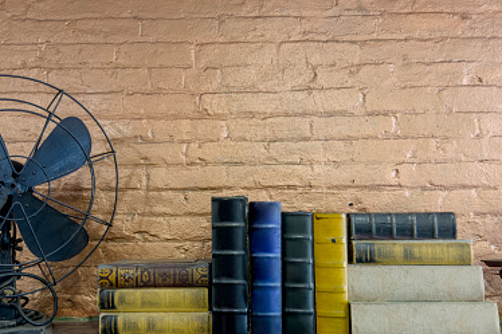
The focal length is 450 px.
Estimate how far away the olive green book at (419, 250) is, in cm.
119.6
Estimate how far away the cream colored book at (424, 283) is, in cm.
116.8
